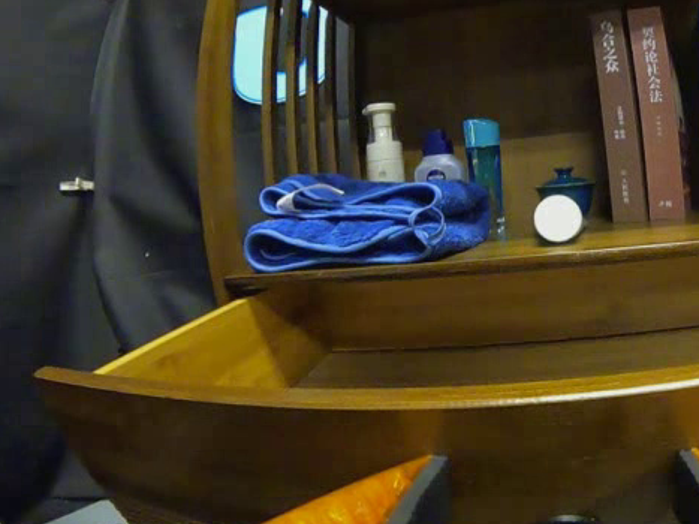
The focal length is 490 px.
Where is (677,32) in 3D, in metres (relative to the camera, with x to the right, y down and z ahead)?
(0.410, -0.380, 0.494)

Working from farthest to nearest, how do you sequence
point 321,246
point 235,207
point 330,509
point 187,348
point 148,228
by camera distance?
point 148,228, point 235,207, point 321,246, point 187,348, point 330,509

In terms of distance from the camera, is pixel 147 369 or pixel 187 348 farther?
pixel 187 348

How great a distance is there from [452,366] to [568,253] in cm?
17.5

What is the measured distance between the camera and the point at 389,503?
112mm

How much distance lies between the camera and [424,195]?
377 mm

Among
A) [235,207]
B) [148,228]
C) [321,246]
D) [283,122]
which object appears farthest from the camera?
[148,228]

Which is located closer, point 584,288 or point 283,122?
point 584,288

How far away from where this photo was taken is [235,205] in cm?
41.9

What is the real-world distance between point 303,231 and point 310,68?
29.5cm

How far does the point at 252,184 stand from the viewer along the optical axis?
1100mm

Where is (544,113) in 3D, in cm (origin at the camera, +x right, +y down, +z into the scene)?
(24.8, -23.5, 59.6)

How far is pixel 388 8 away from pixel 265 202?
1.351 ft

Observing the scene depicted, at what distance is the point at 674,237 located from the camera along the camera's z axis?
0.285 metres

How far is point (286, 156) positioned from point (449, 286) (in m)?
0.243

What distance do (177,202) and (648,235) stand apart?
3.789 feet

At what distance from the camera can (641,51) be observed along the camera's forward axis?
1.309ft

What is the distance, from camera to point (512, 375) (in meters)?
0.368

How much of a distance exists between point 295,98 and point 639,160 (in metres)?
0.381

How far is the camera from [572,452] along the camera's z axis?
11.7 cm

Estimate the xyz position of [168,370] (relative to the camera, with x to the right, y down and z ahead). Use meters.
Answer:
(-0.128, 0.077, 0.307)

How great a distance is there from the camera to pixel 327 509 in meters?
0.108

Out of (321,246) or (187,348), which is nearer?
(187,348)
